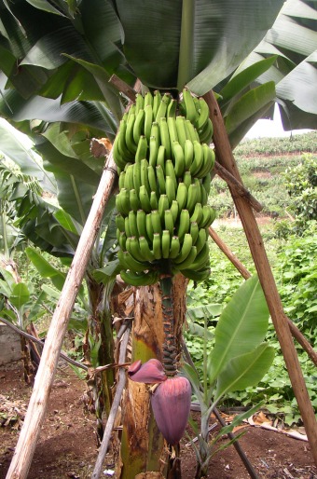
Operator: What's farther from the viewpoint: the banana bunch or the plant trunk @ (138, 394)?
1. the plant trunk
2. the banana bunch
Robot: 1
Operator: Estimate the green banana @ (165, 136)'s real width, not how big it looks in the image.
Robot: 0.03 meters
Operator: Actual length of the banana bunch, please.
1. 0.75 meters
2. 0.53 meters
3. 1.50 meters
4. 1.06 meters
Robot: 1
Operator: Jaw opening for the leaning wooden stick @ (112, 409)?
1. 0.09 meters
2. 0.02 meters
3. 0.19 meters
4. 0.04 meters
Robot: 4
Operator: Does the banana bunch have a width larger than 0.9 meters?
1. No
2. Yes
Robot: 1
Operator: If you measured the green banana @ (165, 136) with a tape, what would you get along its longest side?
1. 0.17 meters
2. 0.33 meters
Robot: 1
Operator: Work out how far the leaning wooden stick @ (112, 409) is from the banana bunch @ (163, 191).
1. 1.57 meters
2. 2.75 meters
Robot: 1
